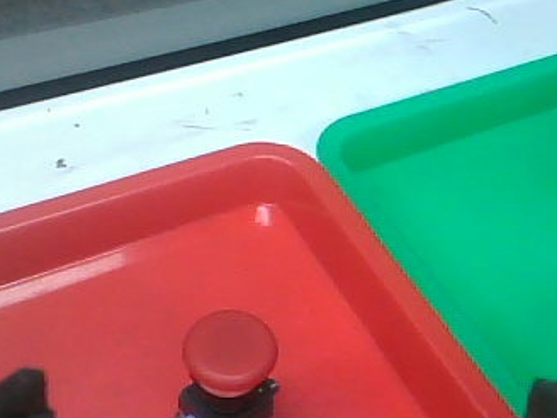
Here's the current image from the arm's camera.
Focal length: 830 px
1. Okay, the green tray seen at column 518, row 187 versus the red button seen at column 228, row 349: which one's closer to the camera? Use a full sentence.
Measured from the camera, the closer of the green tray seen at column 518, row 187 and the red button seen at column 228, row 349 is the red button.
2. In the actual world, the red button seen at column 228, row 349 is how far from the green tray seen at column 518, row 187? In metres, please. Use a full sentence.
distance from the red button seen at column 228, row 349 to the green tray seen at column 518, row 187 is roughly 0.27 metres
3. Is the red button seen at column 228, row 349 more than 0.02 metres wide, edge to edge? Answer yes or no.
Yes.
